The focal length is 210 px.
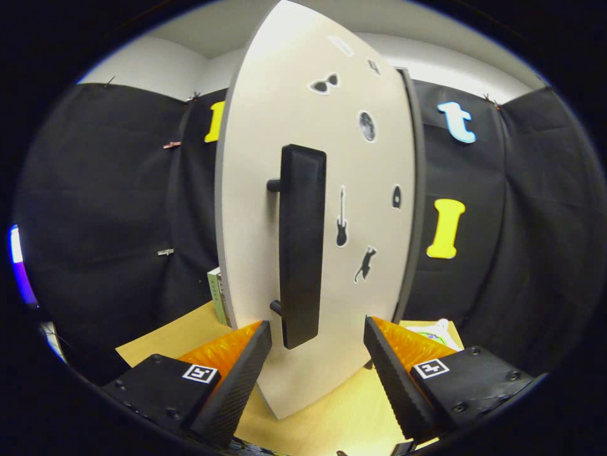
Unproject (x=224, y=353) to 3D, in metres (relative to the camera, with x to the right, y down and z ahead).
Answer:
(-0.047, 0.081, 0.092)

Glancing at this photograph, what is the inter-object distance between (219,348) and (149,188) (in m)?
1.114

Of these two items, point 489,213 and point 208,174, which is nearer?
point 489,213

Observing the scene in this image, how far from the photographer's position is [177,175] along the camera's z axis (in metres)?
0.964

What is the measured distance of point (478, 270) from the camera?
25.09 inches

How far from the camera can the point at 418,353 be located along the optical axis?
3.11 inches

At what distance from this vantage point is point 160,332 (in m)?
0.550

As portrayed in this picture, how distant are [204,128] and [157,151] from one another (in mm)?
300

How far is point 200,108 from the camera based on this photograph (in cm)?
89.9

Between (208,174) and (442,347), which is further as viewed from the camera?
(208,174)

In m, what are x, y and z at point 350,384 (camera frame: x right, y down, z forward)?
(0.118, 0.480, 0.389)

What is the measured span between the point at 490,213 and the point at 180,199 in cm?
149.1

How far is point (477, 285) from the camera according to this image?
25.33 inches

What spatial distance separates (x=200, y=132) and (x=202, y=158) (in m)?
0.180

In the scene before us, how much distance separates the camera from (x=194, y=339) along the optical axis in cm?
55.4

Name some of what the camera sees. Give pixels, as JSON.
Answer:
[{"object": "long black bar handle", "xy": [301, 244]}, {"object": "wooden worktop", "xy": [336, 418]}, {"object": "cabinet door", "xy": [260, 209]}]

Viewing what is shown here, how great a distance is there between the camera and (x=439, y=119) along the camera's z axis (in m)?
0.609

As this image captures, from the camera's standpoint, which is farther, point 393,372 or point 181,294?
point 181,294
